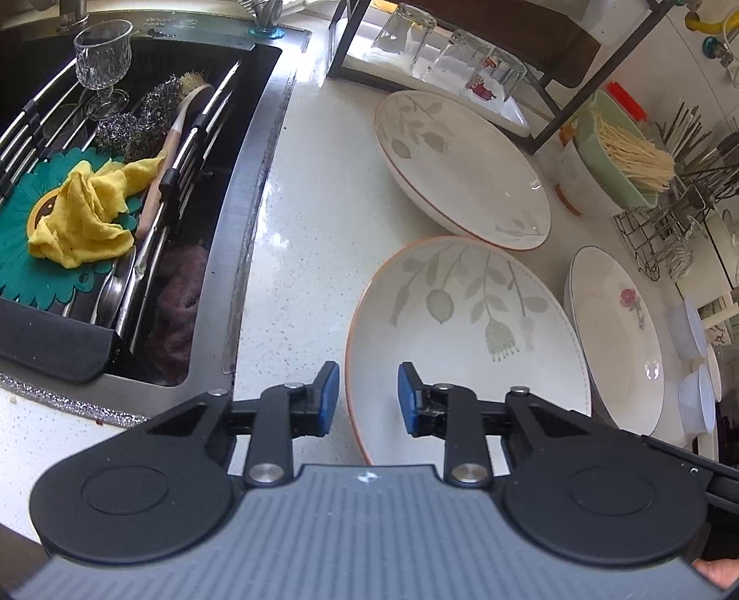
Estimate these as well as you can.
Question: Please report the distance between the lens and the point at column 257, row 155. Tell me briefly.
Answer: That's 229 millimeters.

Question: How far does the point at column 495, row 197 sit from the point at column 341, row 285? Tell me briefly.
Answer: I get 197 millimeters.

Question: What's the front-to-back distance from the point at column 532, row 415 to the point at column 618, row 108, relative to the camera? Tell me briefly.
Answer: 244 millimeters, approximately.

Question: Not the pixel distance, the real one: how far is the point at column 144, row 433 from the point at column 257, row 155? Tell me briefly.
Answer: That's roughly 212 millimeters.

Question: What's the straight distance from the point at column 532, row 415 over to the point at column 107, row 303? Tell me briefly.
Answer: 253 millimeters or so.

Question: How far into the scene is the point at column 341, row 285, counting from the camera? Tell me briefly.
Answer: Its depth is about 209 millimeters.

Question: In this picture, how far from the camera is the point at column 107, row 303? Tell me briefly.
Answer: Around 191 millimeters.

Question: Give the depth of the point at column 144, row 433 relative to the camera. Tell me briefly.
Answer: The camera is 64 millimeters from the point at column 144, row 433.

